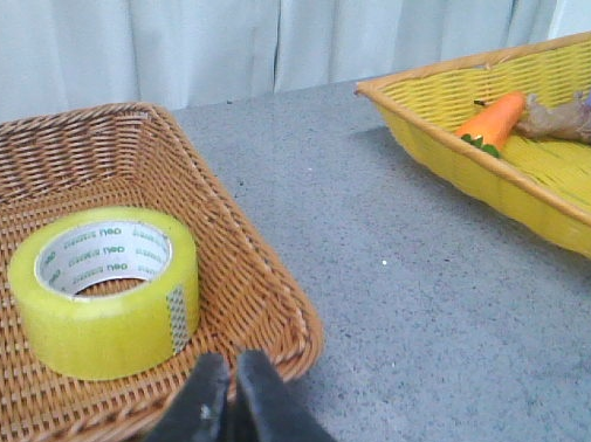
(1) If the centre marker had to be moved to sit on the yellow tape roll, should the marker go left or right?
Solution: Left
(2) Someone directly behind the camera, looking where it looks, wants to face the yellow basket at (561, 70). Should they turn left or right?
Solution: Right
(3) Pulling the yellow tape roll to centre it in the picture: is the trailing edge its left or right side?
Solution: Left
